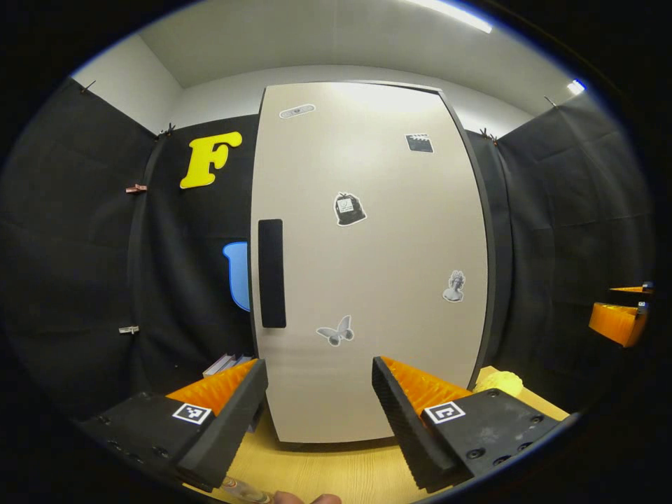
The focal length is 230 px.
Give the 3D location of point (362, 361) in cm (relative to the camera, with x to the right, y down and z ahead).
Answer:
(4.4, 19.0, 30.5)

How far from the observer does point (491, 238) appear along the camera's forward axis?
311 millimetres

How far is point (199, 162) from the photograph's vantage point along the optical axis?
808 mm

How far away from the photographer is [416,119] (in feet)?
1.101

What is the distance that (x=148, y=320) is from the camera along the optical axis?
0.706m

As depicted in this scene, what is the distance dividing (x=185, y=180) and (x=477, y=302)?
3.688 feet

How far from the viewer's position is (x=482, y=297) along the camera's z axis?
1.016 ft

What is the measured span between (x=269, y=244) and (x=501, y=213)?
112.5cm

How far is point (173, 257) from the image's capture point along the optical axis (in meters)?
0.765

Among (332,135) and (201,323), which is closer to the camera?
(332,135)

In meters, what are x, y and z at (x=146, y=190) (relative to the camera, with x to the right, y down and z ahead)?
(-0.907, -0.345, 0.756)

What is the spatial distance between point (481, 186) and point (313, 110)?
342 millimetres

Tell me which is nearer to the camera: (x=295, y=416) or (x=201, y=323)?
(x=295, y=416)

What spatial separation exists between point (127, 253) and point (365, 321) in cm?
105.2

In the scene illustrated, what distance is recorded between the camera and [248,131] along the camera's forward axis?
0.851m

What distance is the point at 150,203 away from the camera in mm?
761
